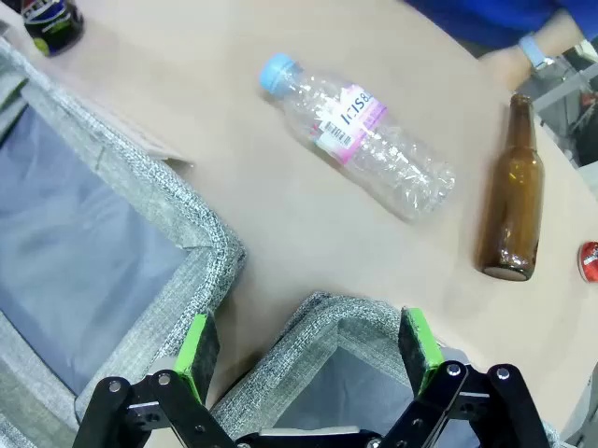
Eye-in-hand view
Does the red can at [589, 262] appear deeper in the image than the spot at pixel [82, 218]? Yep.
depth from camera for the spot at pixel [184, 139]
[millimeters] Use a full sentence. From where the picture was taken, the spot at pixel [184, 139] is about 261 mm away.
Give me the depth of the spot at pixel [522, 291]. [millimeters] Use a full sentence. The camera sees the spot at pixel [522, 291] at a depth of 289 mm.
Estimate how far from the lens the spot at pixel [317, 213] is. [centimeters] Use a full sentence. Looking through the camera, the spot at pixel [317, 213] is about 26.9 cm away.
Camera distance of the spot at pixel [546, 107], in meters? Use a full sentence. The camera sees the spot at pixel [546, 107] at a depth of 1.262 m.
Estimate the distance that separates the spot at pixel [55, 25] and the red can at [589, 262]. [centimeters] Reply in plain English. Straight-line distance, the spot at pixel [55, 25] to the red can at [589, 262]: 62.3 cm.
